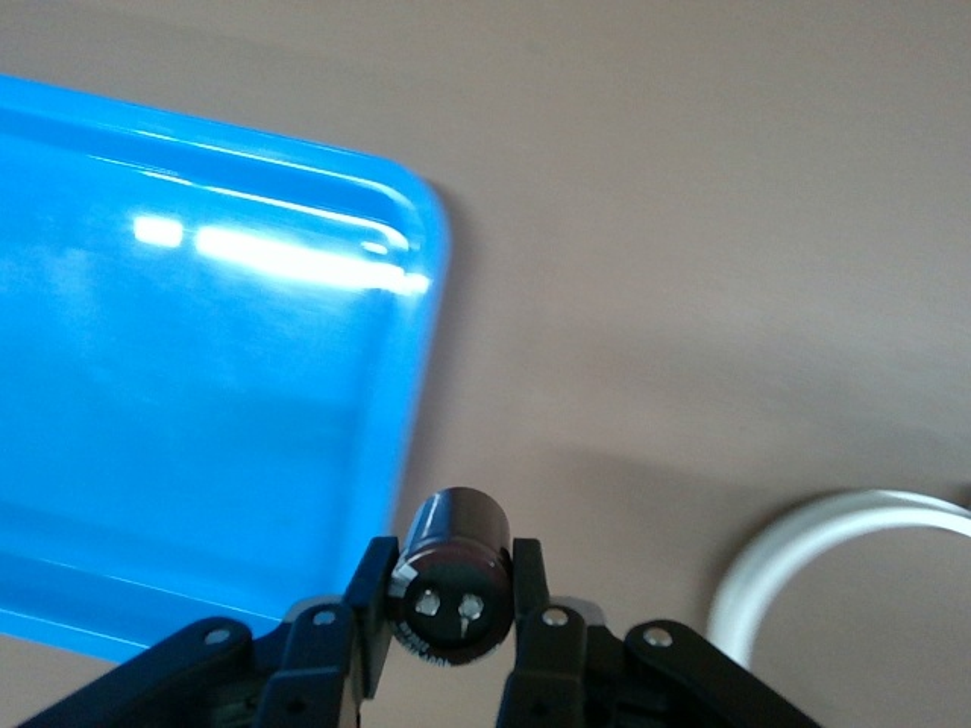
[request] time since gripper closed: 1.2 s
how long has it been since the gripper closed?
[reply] 1.2 s
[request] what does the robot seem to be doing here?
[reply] moving a gripped part, maybe to or from the tray
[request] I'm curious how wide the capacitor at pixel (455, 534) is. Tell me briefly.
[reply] Probably around 0.027 metres.
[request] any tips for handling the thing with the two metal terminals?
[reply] grip the sides gently, don't touch the terminals
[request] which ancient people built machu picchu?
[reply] the inca built machu picchu in the 15th century.
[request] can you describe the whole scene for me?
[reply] a black two-fingered gripper is holding a dark cylindrical part with two metal terminals on its end. a shiny blue tray sits on the left, and part of a white ring-shaped object shows at the lower right. everything is over a plain greyish-brown surface.
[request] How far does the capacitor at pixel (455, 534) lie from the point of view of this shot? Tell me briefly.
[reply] Roughly 0.142 metres.
